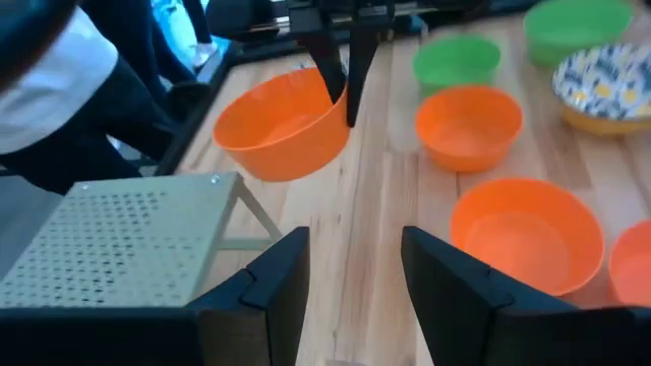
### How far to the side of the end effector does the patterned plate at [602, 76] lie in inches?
12.4 in right

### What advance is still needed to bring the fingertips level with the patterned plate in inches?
Around 12.3 in

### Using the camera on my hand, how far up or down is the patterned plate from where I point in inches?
1.8 in up

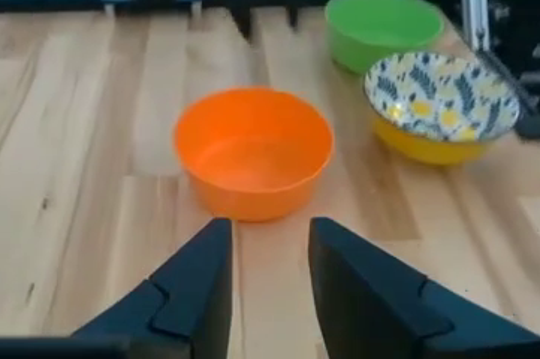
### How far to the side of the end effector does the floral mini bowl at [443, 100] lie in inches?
7.1 in right

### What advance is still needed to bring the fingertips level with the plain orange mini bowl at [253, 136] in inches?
Around 12.0 in

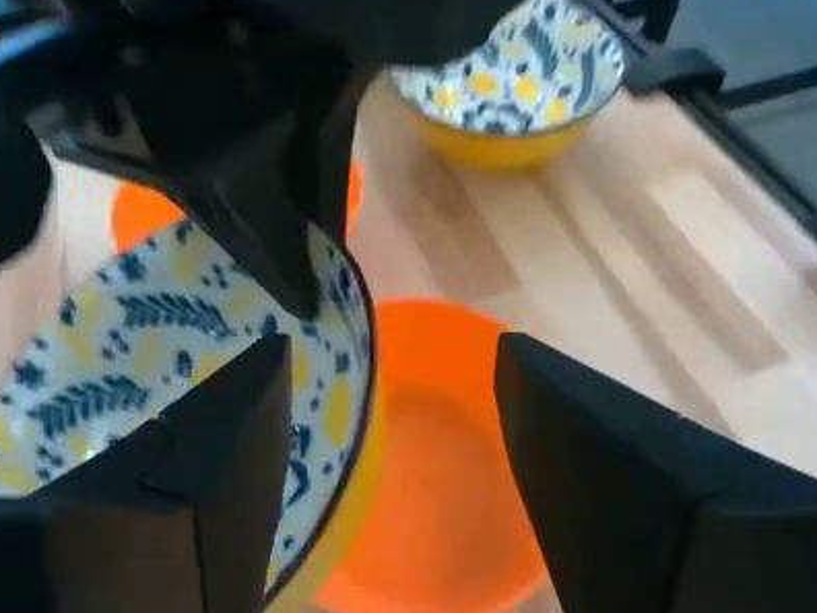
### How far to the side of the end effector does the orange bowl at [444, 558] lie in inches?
1.1 in right

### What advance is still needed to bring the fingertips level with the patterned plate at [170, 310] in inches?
Around 3.7 in

